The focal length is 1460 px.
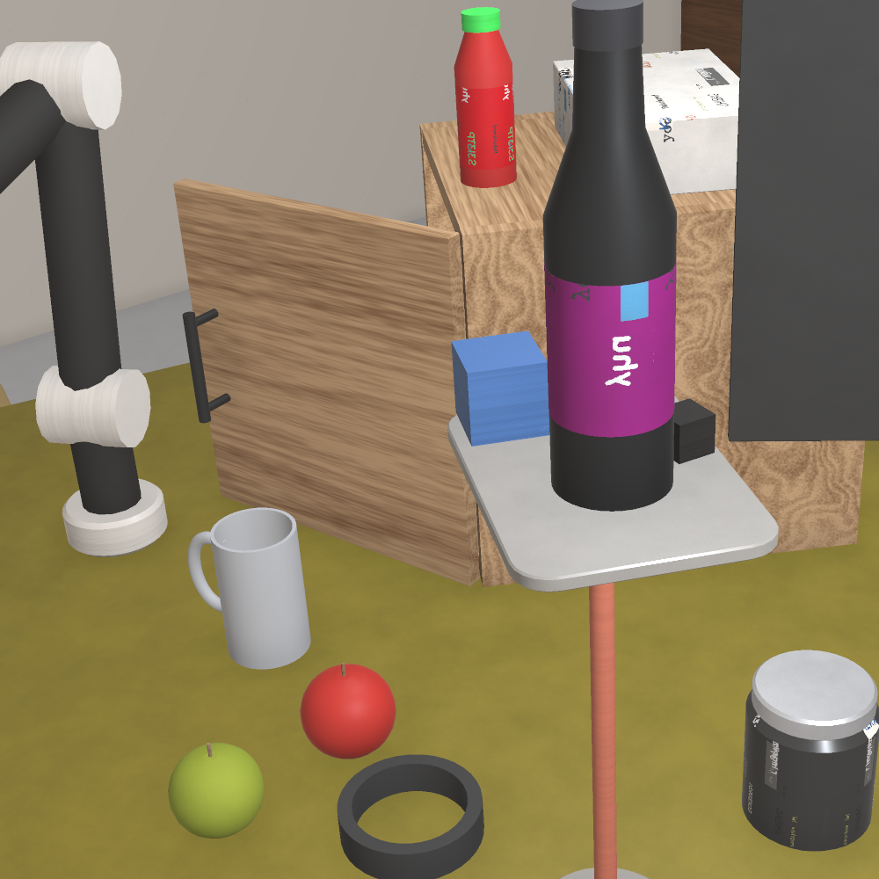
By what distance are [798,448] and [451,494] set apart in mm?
285

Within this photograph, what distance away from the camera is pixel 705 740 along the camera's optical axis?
1023 millimetres

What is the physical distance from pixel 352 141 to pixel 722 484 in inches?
148.84

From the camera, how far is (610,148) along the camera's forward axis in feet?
2.052

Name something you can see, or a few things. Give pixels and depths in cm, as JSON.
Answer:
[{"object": "bottle", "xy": [610, 279], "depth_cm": 64.0}]

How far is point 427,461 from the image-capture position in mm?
1179

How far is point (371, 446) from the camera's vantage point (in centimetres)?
121.4

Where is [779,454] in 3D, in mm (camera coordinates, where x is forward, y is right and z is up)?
(1186, 276, -12)

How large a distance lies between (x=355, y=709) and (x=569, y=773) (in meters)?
0.153

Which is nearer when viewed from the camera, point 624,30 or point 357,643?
point 624,30

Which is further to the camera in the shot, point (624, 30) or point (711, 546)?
point (711, 546)

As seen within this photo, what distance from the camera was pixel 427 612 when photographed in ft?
3.888

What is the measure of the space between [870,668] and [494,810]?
0.314 m

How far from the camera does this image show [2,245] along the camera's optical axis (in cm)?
380.6

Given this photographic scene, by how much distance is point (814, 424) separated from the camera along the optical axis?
3.707 ft

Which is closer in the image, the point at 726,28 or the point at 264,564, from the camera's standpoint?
the point at 264,564

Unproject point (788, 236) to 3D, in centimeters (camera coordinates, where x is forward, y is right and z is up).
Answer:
(106.2, 25.4, 14.8)

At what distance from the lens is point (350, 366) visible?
118.9cm
